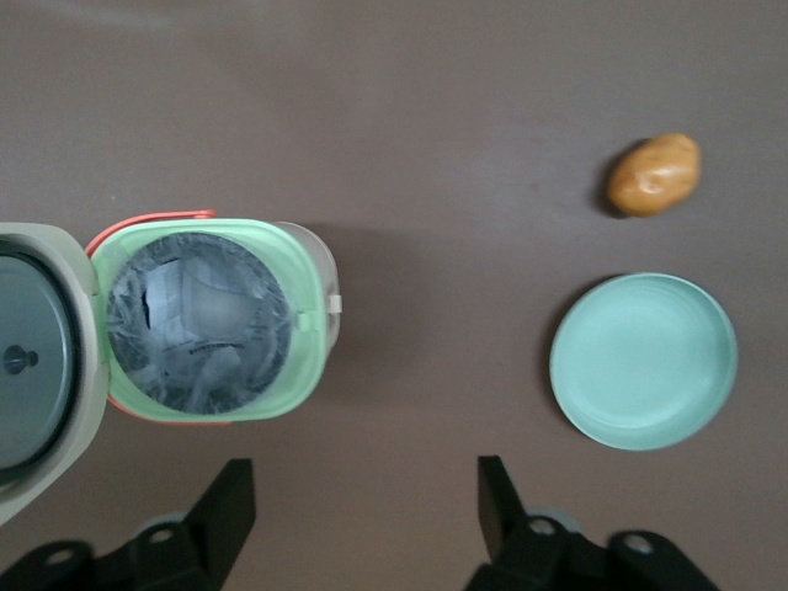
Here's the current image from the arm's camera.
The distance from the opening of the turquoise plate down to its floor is 1.5 cm.
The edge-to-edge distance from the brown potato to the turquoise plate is 6.4 cm.
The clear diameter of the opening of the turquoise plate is 18.7 cm.
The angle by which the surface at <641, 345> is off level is 1°.
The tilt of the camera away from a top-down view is 9°.
